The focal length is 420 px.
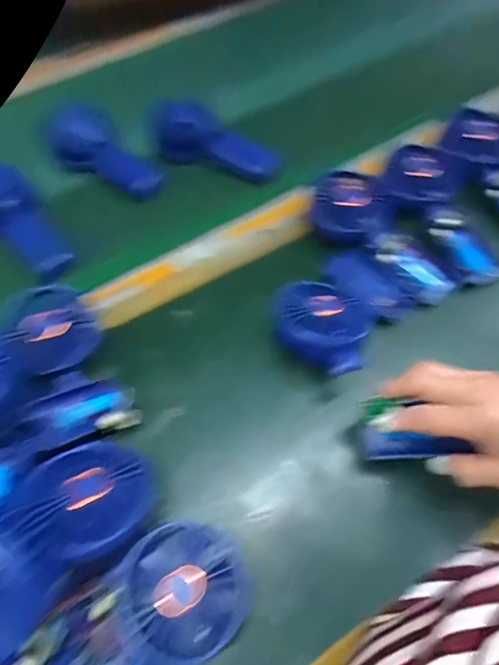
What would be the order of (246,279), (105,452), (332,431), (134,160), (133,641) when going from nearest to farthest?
1. (133,641)
2. (105,452)
3. (332,431)
4. (246,279)
5. (134,160)

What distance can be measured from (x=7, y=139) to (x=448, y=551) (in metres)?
0.71

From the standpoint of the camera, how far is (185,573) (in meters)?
0.29

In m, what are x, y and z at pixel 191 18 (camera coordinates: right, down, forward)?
(-0.134, -0.721, 0.968)

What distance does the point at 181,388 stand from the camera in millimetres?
406

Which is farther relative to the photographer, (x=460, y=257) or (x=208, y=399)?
(x=460, y=257)

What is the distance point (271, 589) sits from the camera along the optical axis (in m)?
0.34

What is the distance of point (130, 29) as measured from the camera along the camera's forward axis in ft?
3.43

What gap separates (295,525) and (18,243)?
1.404 ft

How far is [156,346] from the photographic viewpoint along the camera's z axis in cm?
41.3

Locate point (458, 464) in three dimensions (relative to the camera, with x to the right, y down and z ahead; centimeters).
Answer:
(15.0, 9.5, 30.2)

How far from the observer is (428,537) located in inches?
13.61

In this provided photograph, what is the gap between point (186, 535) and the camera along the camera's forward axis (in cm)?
33.8

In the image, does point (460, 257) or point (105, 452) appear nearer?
point (105, 452)

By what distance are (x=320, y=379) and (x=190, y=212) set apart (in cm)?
30.7

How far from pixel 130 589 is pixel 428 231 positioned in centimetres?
43.6

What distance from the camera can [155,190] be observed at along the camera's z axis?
564 millimetres

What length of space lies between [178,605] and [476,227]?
463 millimetres

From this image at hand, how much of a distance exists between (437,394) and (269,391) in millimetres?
152

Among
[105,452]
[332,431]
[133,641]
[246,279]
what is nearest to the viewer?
[133,641]

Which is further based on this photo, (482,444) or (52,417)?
(52,417)

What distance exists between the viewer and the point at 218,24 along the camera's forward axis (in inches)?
36.00

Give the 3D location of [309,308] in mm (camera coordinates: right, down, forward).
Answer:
(54, -22, 376)
